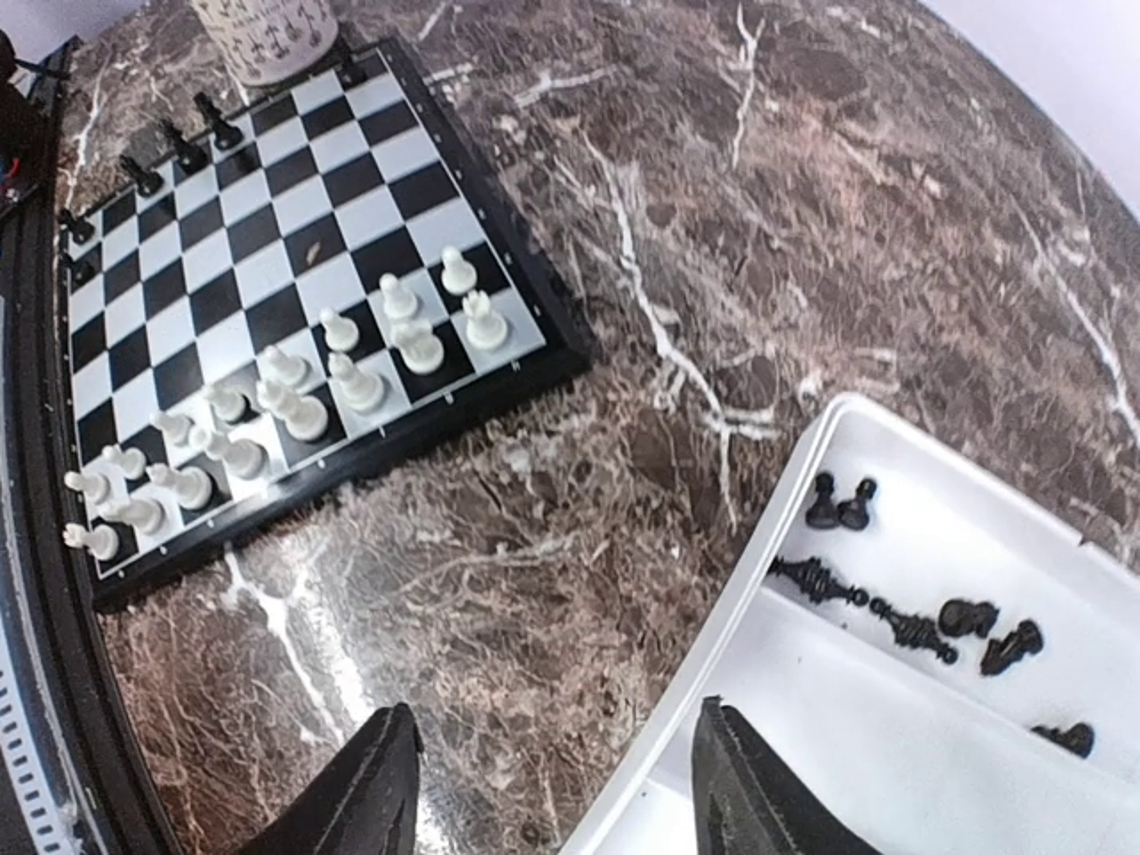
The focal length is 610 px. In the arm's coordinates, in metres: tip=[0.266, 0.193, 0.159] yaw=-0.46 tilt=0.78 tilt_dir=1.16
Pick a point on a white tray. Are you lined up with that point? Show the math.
White tray: at (916, 747)
Going straight down, the gripper lands at: (577, 675)
Offset right in the image ≈ 0.146 m
Offset up in the image ≈ -0.044 m
Image right, in the arm's axes = (cos(yaw), sin(yaw)) = (cos(-0.46), sin(-0.46)) = (0.896, -0.444)
Image up, in the arm's axes = (-sin(yaw), cos(yaw)) = (0.444, 0.896)
Move = offset right × image right + offset up × image up = 0.146 × (0.896, -0.444) + (-0.044) × (0.444, 0.896) = (0.111, -0.104) m
New position = tip + move = (0.266, 0.193) + (0.111, -0.104) = (0.377, 0.089) m
Distance to move = √(0.111² + (-0.104)²) = 0.152 m
Lined up (within 0.02 m)? 0.152 ≥ 0.02, so no
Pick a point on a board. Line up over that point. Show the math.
Board: at (346, 187)
Going straight down, the gripper lands at: (577, 675)
Offset right in the image ≈ -0.119 m
Offset up in the image ≈ 0.241 m
Image right, in the arm's axes = (cos(yaw), sin(yaw)) = (cos(-0.46), sin(-0.46)) = (0.896, -0.444)
Image up, in the arm's axes = (-sin(yaw), cos(yaw)) = (0.444, 0.896)
Move = offset right × image right + offset up × image up = -0.119 × (0.896, -0.444) + 0.241 × (0.444, 0.896) = (0.000, 0.269) m
New position = tip + move = (0.266, 0.193) + (0.000, 0.269) = (0.266, 0.462) m
Distance to move = √(0.000² + 0.269²) = 0.269 m
Already lined up (within 0.02 m)? 0.269 ≥ 0.02, so no
